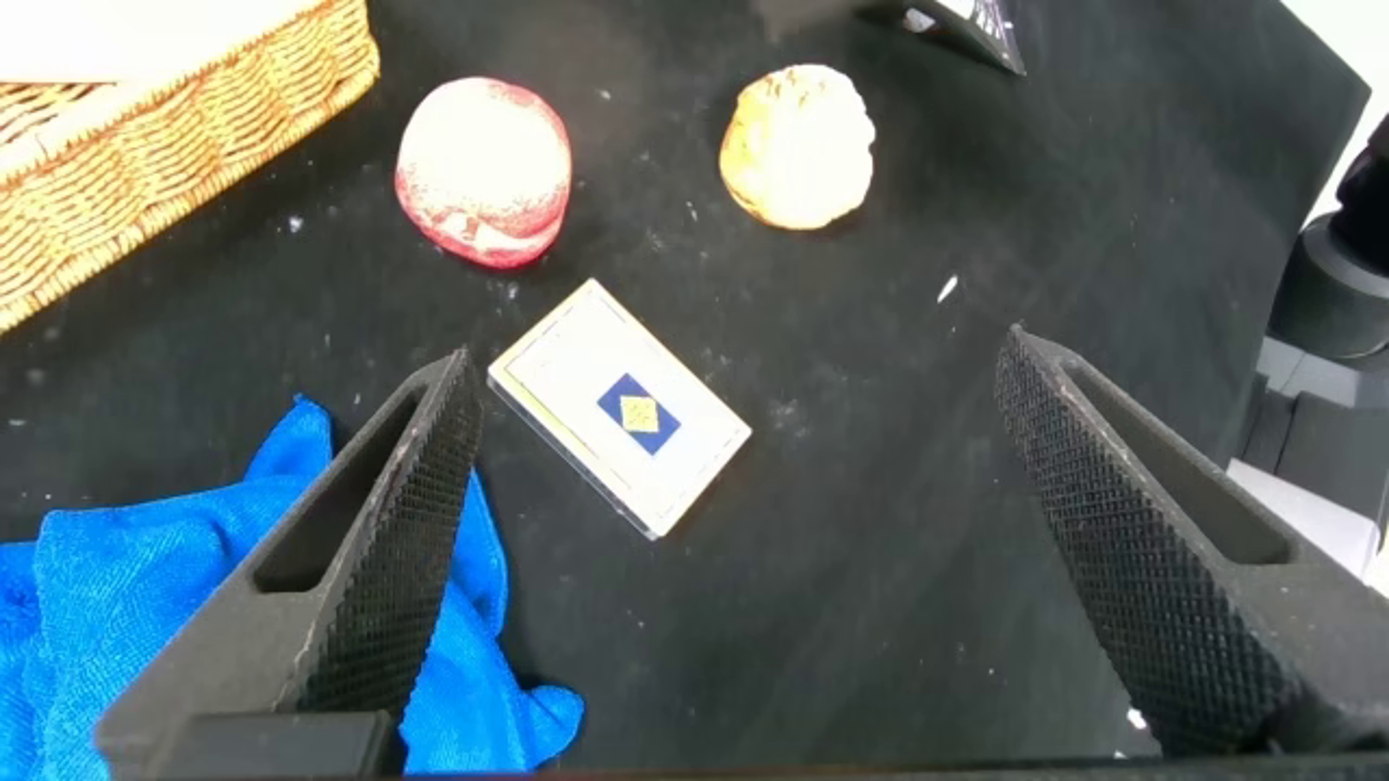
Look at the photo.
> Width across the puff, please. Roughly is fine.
73 millimeters
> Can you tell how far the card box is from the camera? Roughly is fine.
289 millimeters
